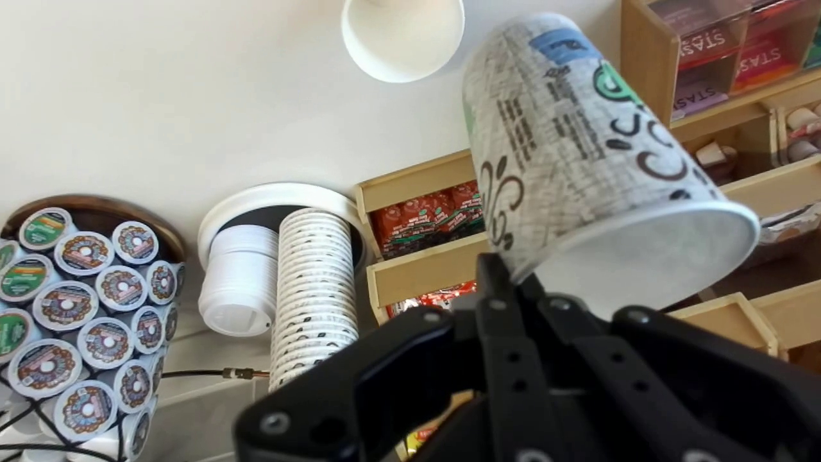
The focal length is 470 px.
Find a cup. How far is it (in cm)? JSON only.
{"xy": [614, 222], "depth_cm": 12.7}
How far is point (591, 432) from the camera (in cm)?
8.5
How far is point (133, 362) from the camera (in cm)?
47.2
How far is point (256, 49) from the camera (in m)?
0.443
